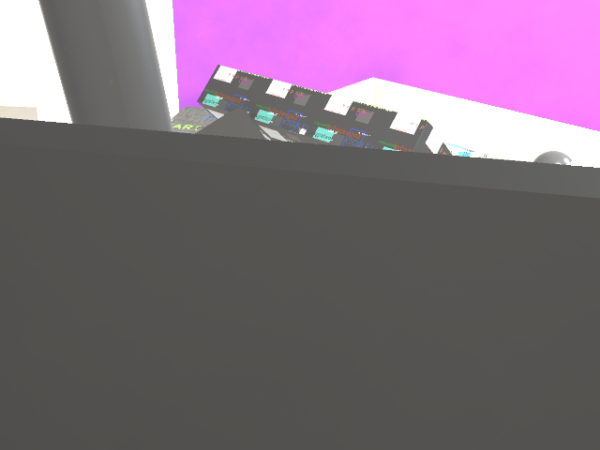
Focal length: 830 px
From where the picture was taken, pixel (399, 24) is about 1262mm away.
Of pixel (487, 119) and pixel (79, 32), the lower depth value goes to pixel (79, 32).
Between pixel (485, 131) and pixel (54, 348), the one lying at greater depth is pixel (485, 131).
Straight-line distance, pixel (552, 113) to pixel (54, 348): 1135mm.
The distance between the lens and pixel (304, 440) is 248mm.
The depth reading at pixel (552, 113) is 1270mm.
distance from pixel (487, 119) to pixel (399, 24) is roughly 214mm
